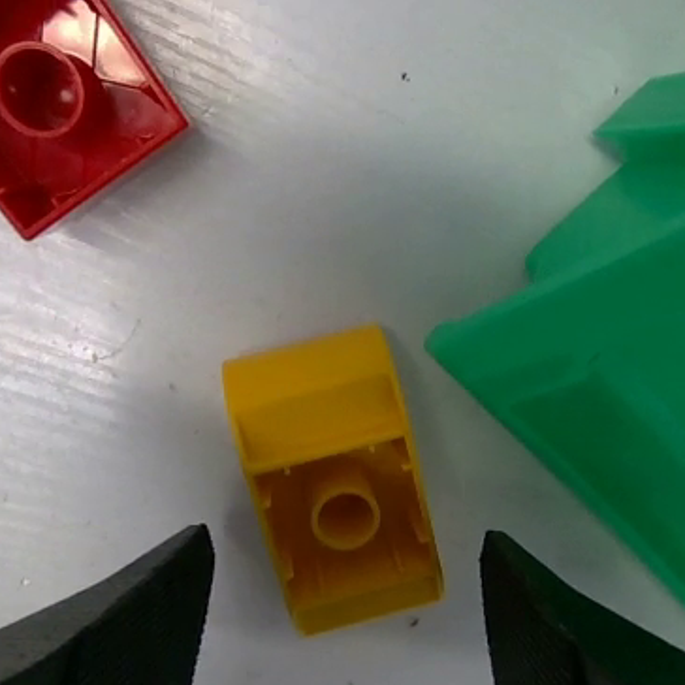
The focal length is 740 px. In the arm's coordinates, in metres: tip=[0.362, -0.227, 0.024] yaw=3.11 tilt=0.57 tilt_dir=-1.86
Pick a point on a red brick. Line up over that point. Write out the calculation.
Red brick: at (31, 102)
Going straight down, the gripper lands at: (342, 542)
Error right in the image ~ -0.049 m
Error up in the image ~ 0.080 m
Image right, in the arm's axes = (cos(yaw), sin(yaw)) = (cos(3.11), sin(3.11)) = (-1.000, 0.032)
Image up, in the arm's axes = (-sin(yaw), cos(yaw)) = (-0.032, -1.000)
Move = error right * image right + error up * image up = -0.049 * (-1.000, 0.032) + 0.080 * (-0.032, -1.000) = (0.046, -0.082) m
New position = tip + move = (0.362, -0.227) + (0.046, -0.082) = (0.408, -0.309) m
Distance to move = sqrt(0.046**2 + (-0.082)**2) = 0.094 m
Lined up already (within 0.02 m)? 0.094 >= 0.02, so no
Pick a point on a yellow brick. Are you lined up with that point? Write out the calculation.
Yellow brick: at (334, 503)
Going straight down, the gripper lands at: (342, 542)
Error right in the image ~ -0.002 m
Error up in the image ~ 0.011 m
Image right, in the arm's axes = (cos(yaw), sin(yaw)) = (cos(3.11), sin(3.11)) = (-1.000, 0.032)
Image up, in the arm's axes = (-sin(yaw), cos(yaw)) = (-0.032, -1.000)
Move = error right * image right + error up * image up = -0.002 * (-1.000, 0.032) + 0.011 * (-0.032, -1.000) = (0.002, -0.011) m
New position = tip + move = (0.362, -0.227) + (0.002, -0.011) = (0.364, -0.238) m
Distance to move = sqrt(0.002**2 + (-0.011)**2) = 0.011 m
Lined up (within 0.02 m)? 0.011 < 0.02, so yes
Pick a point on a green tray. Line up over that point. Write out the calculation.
Green tray: at (676, 431)
Going straight down, the gripper lands at: (342, 542)
Error right in the image ~ 0.048 m
Error up in the image ~ 0.033 m
Image right, in the arm's axes = (cos(yaw), sin(yaw)) = (cos(3.11), sin(3.11)) = (-1.000, 0.032)
Image up, in the arm's axes = (-sin(yaw), cos(yaw)) = (-0.032, -1.000)
Move = error right * image right + error up * image up = 0.048 * (-1.000, 0.032) + 0.033 * (-0.032, -1.000) = (-0.049, -0.031) m
New position = tip + move = (0.362, -0.227) + (-0.049, -0.031) = (0.313, -0.258) m
Distance to move = sqrt((-0.049)**2 + (-0.031)**2) = 0.058 m
Lined up already (within 0.02 m)? 0.058 >= 0.02, so no
